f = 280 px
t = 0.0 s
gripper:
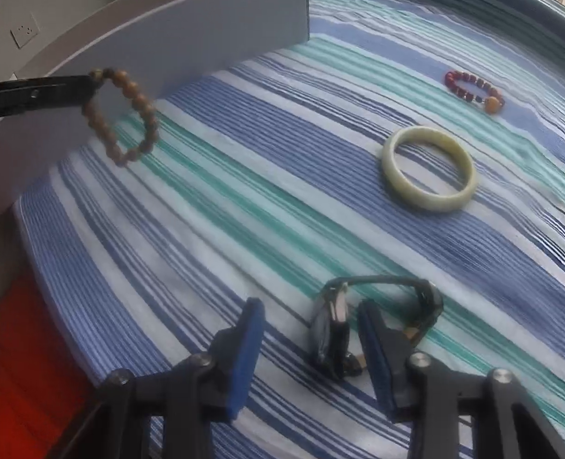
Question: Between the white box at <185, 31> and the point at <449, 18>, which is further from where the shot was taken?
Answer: The point at <449, 18>.

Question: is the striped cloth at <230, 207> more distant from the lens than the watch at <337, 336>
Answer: Yep.

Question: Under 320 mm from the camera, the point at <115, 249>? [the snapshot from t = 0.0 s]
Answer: Yep.

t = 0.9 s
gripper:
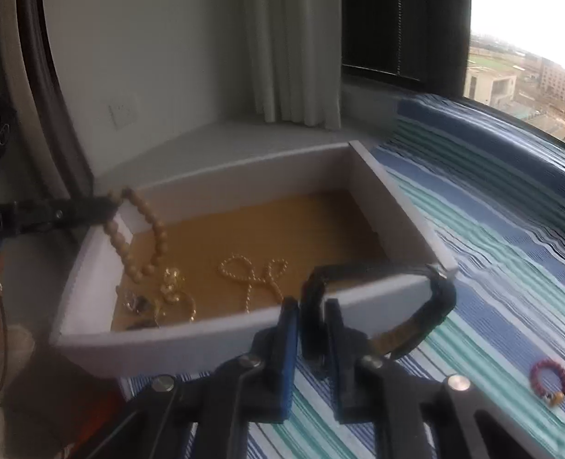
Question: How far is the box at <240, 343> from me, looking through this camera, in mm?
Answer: 275 mm.

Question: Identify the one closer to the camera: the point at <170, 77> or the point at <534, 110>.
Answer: The point at <534, 110>.

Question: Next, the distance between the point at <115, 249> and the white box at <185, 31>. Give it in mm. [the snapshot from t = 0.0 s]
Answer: 220 mm.

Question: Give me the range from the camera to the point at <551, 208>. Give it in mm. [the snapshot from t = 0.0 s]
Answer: 167 mm.

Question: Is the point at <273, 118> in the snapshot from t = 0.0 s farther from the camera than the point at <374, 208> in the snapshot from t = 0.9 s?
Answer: Nope.

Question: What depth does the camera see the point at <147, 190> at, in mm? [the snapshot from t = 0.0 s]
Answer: 215 mm.

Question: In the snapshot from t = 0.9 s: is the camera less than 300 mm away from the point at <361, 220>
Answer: Nope.

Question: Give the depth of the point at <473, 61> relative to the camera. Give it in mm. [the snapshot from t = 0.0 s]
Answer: 275 mm.

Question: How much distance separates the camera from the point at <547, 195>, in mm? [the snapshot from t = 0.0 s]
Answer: 173 mm.

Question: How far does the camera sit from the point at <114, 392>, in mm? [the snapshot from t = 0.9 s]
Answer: 293 mm.

